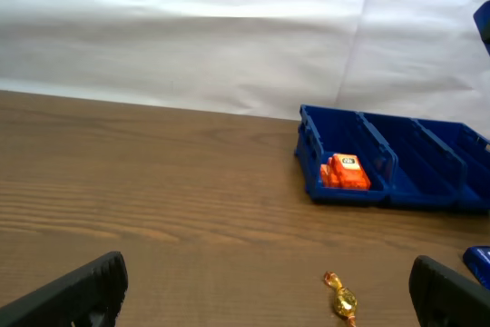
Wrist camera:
[request] how far left right up down to get on the gold candy
I need it in metres. Digits only. Positive means left and down.
[reply] (-0.068, 0.157)
[request] Question for the scene: gripper goes 0.2 metres ahead in its facing direction — is the blue three-bin tray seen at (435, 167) still beyond it? (yes/no)
[reply] yes
[request] What forward advance puts the fingertips level with the gold candy? I need it in metres. Digits only.
[reply] 0.119
